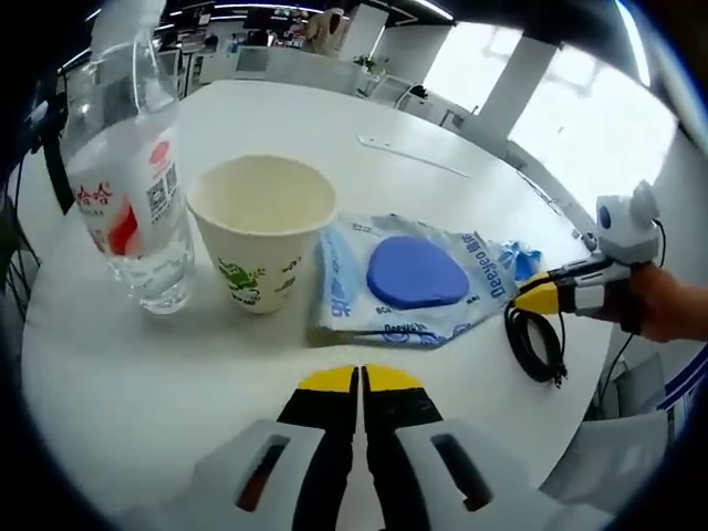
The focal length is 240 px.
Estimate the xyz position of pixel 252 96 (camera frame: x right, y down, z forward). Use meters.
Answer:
(-0.291, -0.451, 0.460)

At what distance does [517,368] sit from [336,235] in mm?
225

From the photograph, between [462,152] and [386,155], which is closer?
[386,155]

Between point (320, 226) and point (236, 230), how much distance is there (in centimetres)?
3.5

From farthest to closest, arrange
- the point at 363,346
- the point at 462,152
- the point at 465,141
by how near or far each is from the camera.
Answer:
the point at 465,141, the point at 462,152, the point at 363,346

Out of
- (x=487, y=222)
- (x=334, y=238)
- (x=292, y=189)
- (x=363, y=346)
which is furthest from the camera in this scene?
(x=487, y=222)

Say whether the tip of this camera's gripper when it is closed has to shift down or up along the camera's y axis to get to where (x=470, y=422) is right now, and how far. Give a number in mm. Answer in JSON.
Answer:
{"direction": "down", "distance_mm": 73}

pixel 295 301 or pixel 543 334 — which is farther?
pixel 543 334

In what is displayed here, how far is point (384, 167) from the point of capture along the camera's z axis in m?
0.36

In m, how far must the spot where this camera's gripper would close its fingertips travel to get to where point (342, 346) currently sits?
0.03

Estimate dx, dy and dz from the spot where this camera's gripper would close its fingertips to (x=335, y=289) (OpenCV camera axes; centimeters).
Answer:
(-1.5, -3.4, 3.4)

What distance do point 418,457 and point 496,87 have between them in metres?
3.62

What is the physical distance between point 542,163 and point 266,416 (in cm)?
299.8

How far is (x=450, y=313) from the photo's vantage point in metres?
0.19

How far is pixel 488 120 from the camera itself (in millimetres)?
2310

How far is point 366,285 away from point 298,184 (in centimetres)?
9.2

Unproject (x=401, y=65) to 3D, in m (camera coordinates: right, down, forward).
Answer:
(0.896, -4.444, 3.774)

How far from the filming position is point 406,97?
7.921 feet

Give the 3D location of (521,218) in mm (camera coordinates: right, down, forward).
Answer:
(426, -122, 507)

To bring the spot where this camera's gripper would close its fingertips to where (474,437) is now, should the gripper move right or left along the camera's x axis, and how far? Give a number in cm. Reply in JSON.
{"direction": "right", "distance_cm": 3.6}

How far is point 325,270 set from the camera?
15.9cm

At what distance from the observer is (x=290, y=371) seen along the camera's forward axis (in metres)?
0.13

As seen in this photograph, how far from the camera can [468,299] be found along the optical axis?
0.699ft

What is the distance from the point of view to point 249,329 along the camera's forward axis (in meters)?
0.14

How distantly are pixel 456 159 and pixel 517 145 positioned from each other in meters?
2.42

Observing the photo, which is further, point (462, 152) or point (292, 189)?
point (462, 152)

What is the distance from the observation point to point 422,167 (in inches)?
16.76
